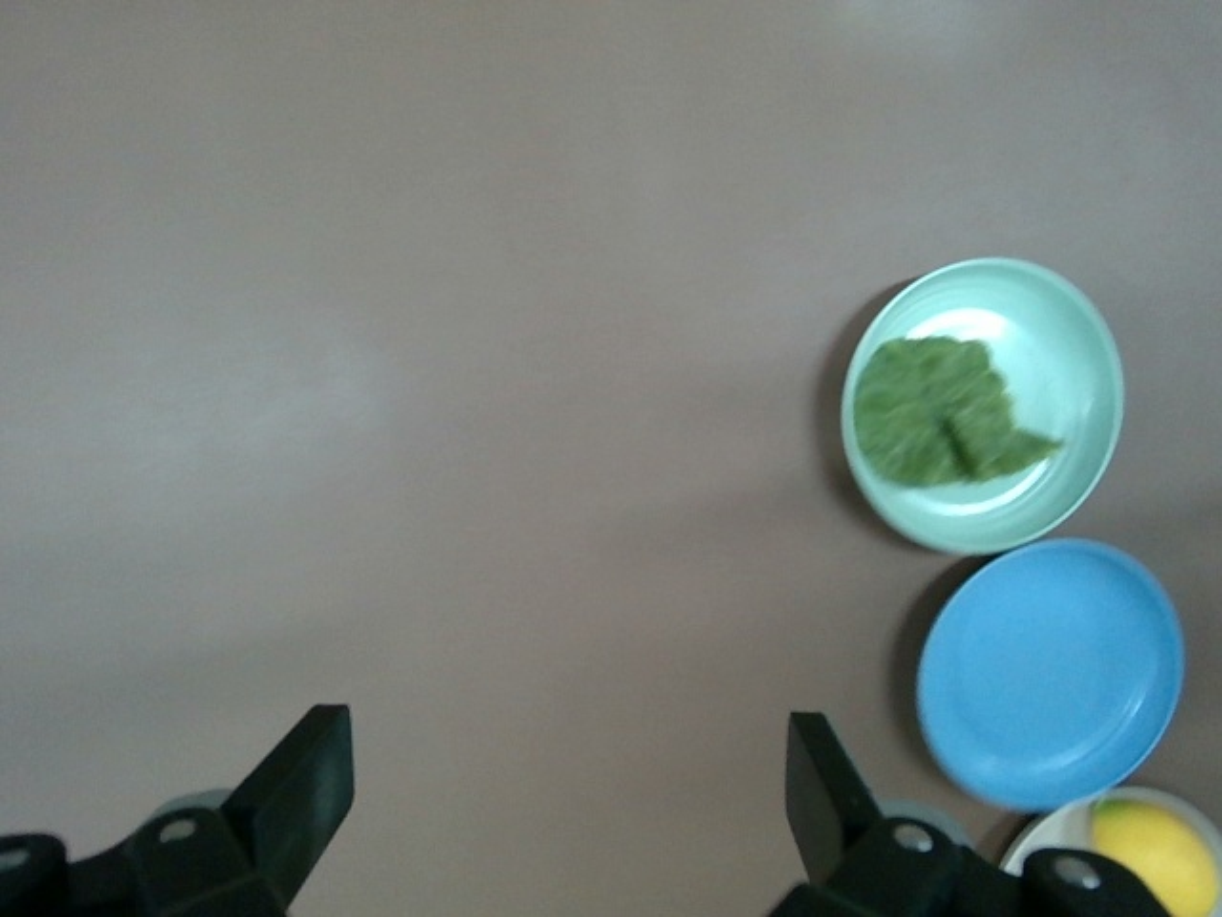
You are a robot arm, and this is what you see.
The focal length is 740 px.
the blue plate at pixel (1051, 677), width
7.7 inches.

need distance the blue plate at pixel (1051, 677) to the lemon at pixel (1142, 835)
4.8 inches.

